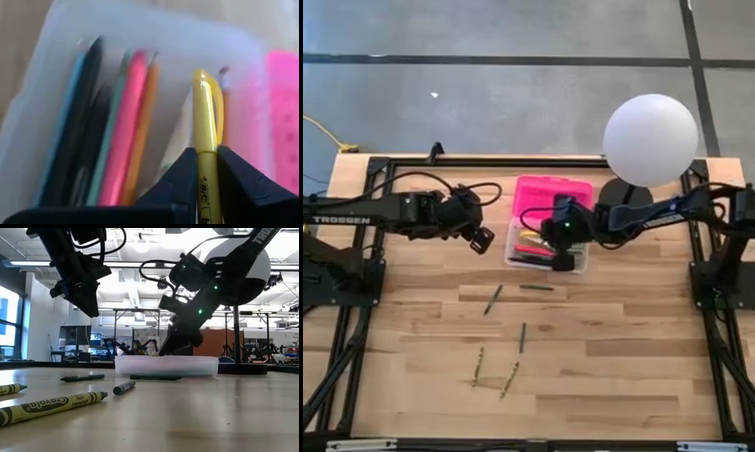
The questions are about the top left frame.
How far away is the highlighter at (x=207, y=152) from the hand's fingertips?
Around 0.011 m to the highlighter at (x=207, y=152).
